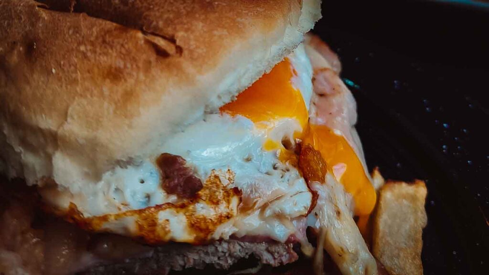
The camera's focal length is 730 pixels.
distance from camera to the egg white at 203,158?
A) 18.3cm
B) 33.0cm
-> A)
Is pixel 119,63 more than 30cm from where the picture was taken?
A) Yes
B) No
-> B)
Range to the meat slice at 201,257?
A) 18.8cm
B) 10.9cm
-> A)
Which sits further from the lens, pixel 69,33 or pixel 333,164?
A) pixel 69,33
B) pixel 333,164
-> B)
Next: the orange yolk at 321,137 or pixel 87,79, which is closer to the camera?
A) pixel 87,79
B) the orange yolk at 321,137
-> A)
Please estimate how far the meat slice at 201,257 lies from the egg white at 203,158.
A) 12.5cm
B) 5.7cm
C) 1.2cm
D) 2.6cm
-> D)
